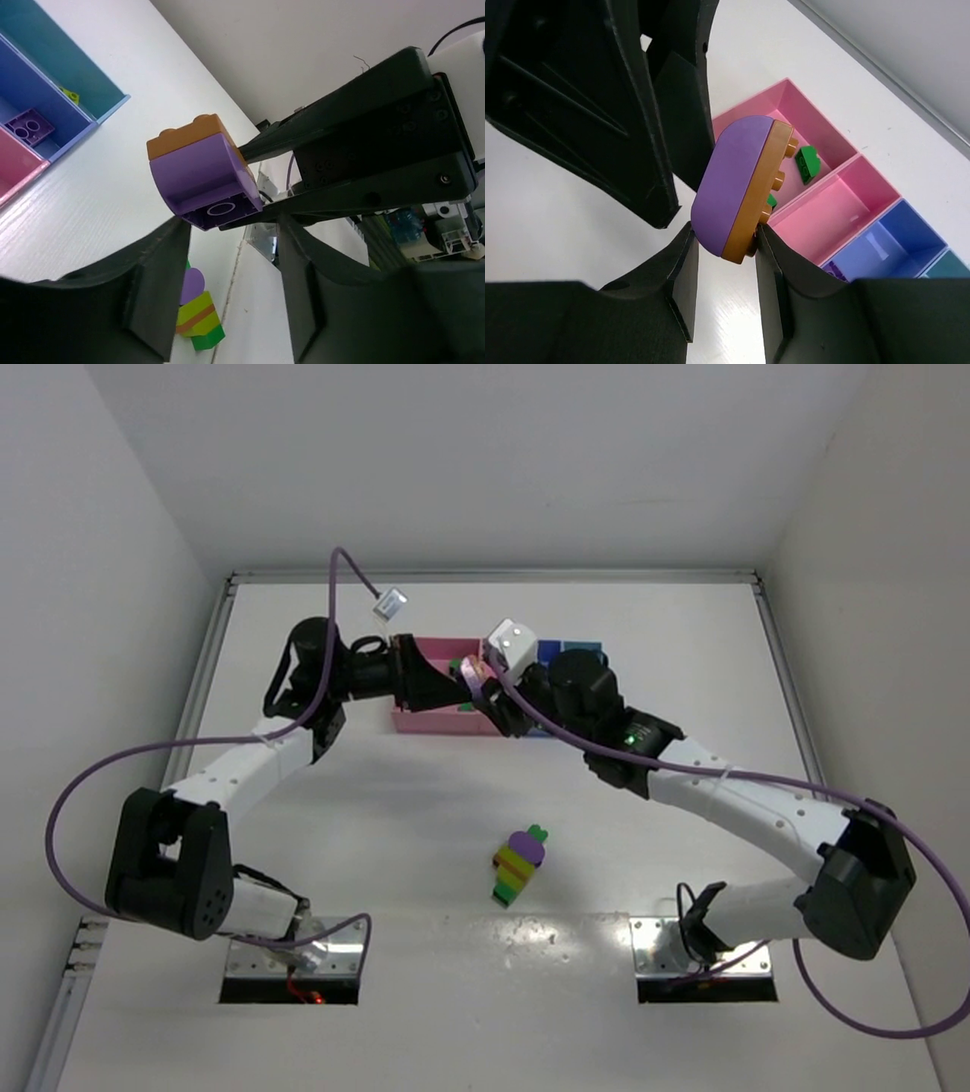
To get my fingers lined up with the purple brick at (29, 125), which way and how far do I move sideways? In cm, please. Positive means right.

-23.1

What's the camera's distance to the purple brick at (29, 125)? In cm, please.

32.5

